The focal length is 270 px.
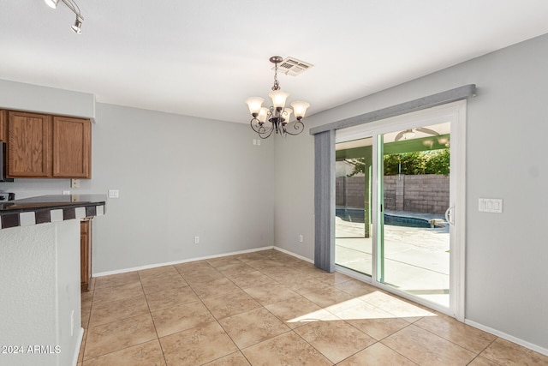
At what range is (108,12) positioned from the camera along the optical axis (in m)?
1.89

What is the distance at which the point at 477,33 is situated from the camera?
2113 mm

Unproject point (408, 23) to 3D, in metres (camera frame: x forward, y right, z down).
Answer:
(2.01, 1.00, -1.19)

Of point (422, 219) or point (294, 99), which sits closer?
point (422, 219)

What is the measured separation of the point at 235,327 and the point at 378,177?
2.48 m

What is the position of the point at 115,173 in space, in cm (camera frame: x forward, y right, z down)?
(401, -237, -14)

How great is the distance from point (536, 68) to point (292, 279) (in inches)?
132

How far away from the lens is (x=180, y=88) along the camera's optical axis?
336 cm

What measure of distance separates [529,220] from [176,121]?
4583 millimetres

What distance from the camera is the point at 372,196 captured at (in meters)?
3.64

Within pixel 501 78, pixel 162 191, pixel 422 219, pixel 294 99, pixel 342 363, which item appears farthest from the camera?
pixel 162 191

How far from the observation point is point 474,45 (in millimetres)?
2293

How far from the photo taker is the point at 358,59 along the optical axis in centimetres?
258

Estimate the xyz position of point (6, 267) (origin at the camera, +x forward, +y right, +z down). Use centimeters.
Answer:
(121, -121, 38)

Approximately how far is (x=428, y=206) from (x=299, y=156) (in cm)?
234

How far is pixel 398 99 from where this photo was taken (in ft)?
10.4

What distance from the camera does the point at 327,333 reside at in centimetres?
241

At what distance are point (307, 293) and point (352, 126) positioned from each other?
230 centimetres

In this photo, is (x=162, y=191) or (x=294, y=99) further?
(x=162, y=191)

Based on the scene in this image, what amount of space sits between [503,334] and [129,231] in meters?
4.61

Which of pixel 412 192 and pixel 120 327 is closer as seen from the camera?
pixel 120 327

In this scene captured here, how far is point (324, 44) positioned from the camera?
229 cm

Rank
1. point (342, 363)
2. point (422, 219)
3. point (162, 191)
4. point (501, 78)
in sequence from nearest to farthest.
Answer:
1. point (342, 363)
2. point (501, 78)
3. point (422, 219)
4. point (162, 191)
